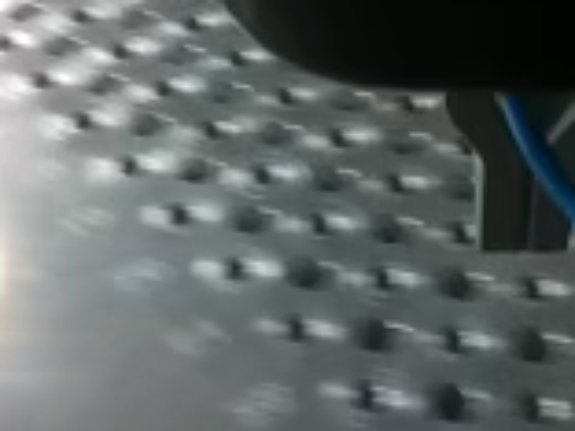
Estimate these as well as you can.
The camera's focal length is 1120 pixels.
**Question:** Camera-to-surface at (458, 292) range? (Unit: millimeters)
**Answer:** 205 mm.

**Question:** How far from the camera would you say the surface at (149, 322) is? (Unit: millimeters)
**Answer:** 206 mm.

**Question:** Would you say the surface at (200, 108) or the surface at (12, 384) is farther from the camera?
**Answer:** The surface at (200, 108).

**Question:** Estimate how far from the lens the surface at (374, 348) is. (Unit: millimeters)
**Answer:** 196 mm.

